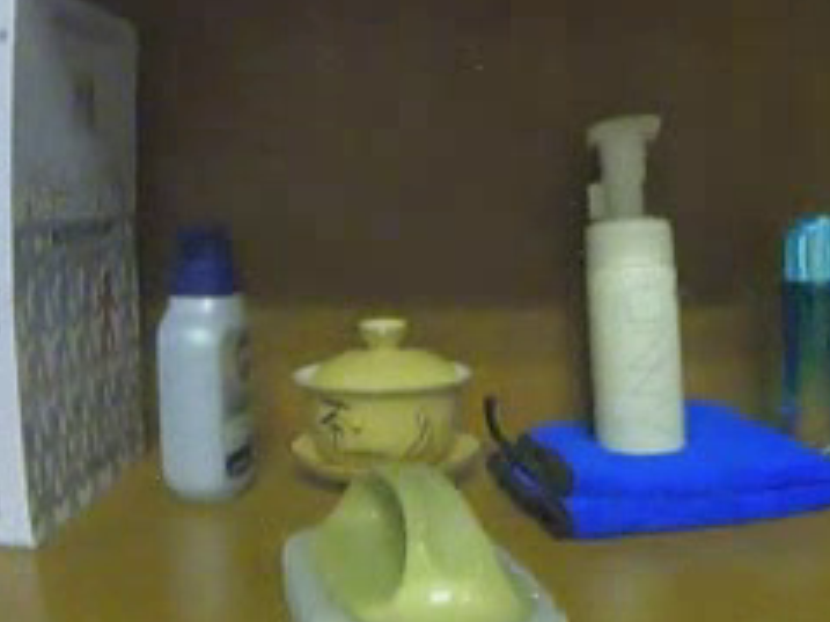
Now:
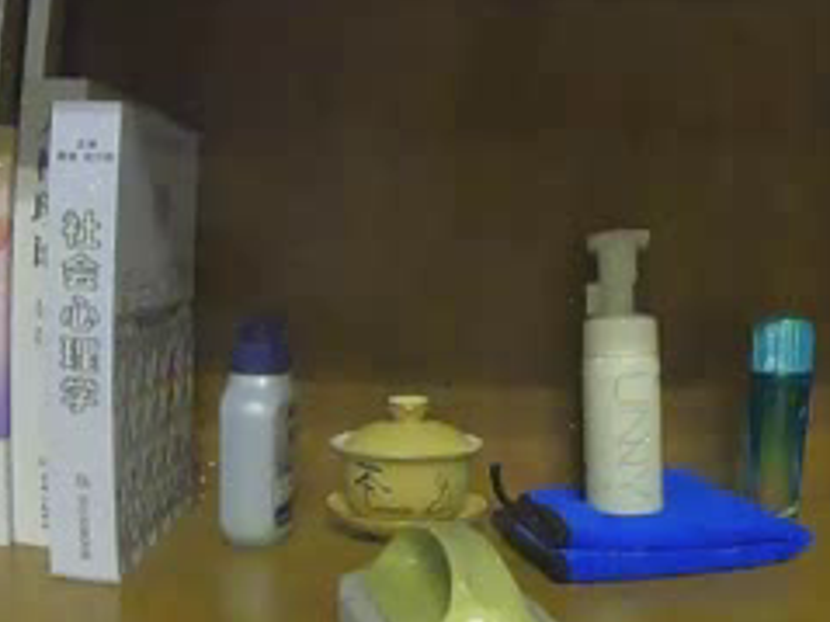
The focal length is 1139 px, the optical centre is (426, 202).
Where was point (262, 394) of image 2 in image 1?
[206, 319]
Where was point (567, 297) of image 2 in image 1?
[567, 200]
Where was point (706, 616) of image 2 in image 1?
[737, 576]
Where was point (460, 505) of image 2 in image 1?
[447, 447]
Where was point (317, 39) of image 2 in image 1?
out of view
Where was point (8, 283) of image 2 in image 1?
out of view
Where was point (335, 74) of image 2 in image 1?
out of view
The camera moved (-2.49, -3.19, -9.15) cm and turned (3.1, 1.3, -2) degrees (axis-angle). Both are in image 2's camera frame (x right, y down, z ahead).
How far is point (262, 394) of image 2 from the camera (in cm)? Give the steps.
In image 1: (206, 319)
Lens distortion: too large to triangulate
Depth by eye ~ 56.3 cm
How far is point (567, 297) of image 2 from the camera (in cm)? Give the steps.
In image 1: (567, 200)
Lens distortion: too large to triangulate
Depth by eye ~ 70.7 cm
